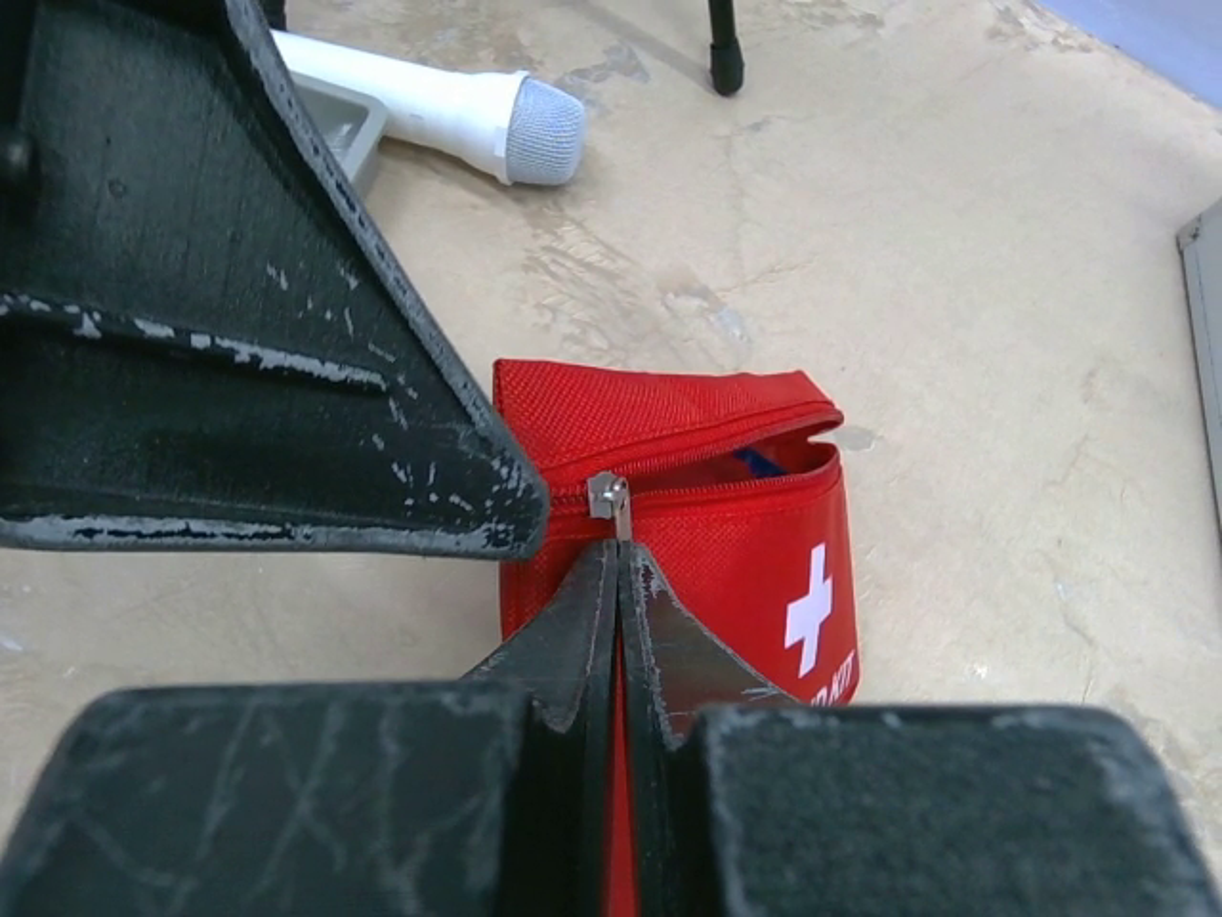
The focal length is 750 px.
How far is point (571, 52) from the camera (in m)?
0.410
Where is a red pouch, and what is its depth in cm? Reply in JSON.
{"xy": [739, 511], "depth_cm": 17.8}
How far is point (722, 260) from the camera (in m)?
0.374
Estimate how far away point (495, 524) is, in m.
0.117
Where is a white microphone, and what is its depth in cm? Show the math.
Position in the image: (510, 125)
Endpoints: (286, 32), (581, 155)
Span in pixels = sqrt((581 - 286)**2 + (155 - 32)**2) = 320 px
Actual span ~ 14.8 cm
Distance from the camera = focal length * actual span / span in pixels = 750 * 14.8 / 320 = 34.7 cm
